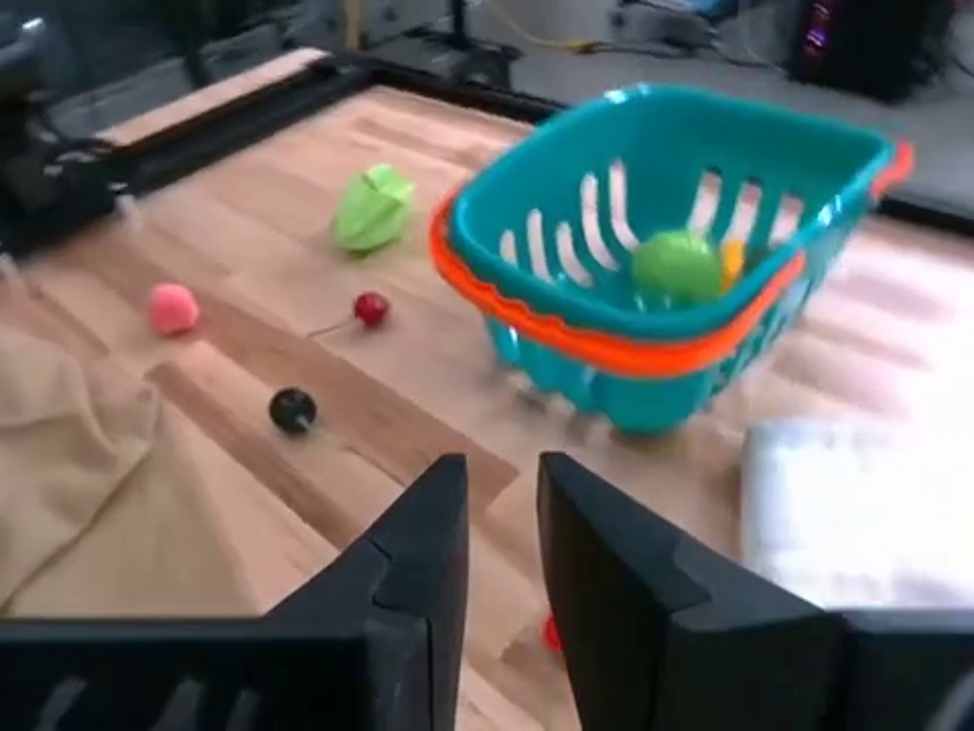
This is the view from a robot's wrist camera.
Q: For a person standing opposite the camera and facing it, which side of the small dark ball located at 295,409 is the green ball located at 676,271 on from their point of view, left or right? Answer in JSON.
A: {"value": "left"}
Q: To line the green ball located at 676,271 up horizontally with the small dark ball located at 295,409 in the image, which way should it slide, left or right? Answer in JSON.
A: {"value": "left"}
